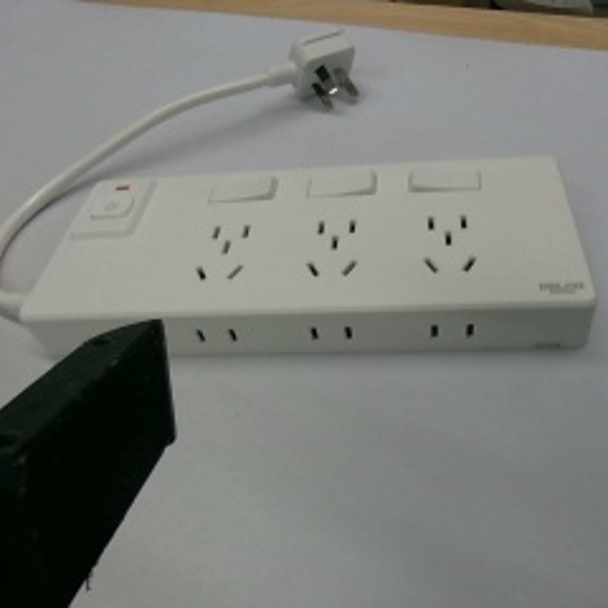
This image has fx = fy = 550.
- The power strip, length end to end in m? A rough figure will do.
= 0.21
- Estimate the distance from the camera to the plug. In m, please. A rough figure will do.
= 0.31
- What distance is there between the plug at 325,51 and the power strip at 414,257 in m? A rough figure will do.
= 0.17
